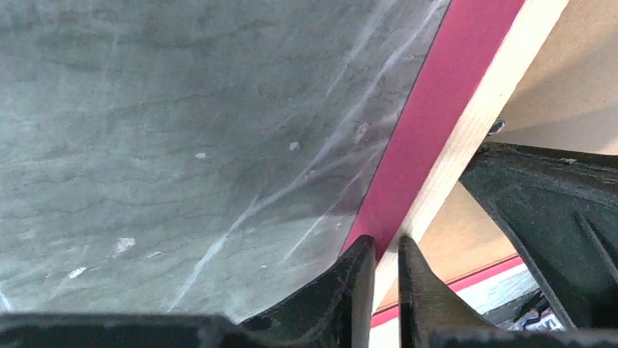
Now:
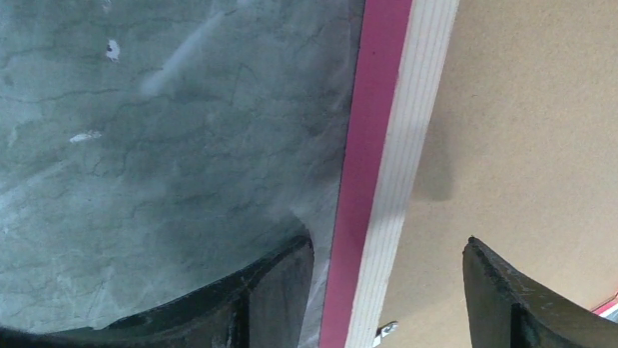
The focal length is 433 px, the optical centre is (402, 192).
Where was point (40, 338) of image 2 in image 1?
on the gripper
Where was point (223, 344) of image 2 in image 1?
on the gripper
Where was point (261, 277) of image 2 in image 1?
on the gripper
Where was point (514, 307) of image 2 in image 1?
on the gripper
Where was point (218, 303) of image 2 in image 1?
on the gripper
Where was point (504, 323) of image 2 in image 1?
on the gripper
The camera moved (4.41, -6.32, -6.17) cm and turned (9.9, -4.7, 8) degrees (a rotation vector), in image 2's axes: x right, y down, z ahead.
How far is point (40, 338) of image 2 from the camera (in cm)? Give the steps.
Same point in image 1: it moves with the camera, so can't triangulate
Estimated depth ≈ 4.2 cm
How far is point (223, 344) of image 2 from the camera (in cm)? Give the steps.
Same point in image 1: it moves with the camera, so can't triangulate
Estimated depth ≈ 7.7 cm
